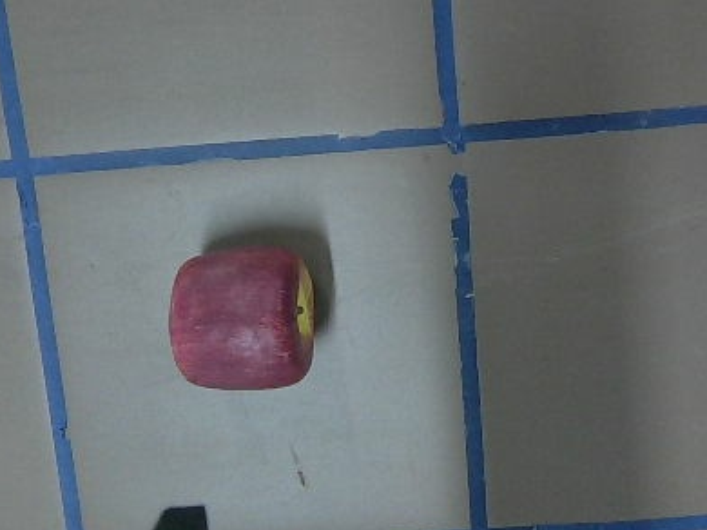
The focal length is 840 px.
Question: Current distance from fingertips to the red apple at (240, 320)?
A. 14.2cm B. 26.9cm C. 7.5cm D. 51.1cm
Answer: B

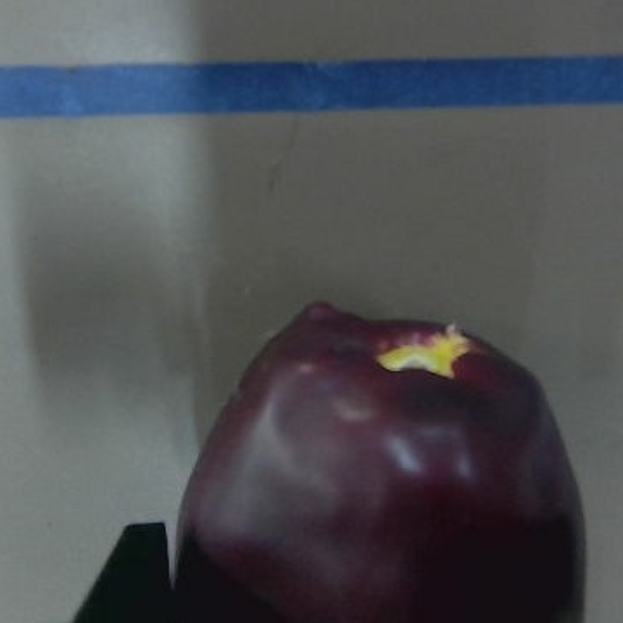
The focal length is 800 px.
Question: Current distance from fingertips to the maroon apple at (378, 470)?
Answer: 2.7cm

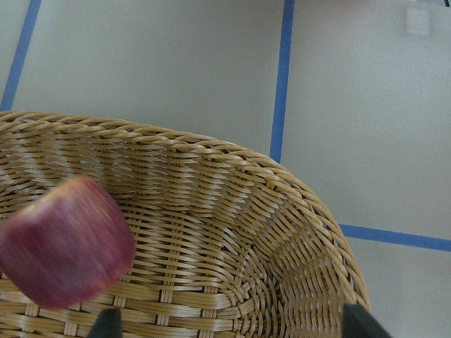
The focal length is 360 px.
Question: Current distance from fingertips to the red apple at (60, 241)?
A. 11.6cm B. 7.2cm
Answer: A

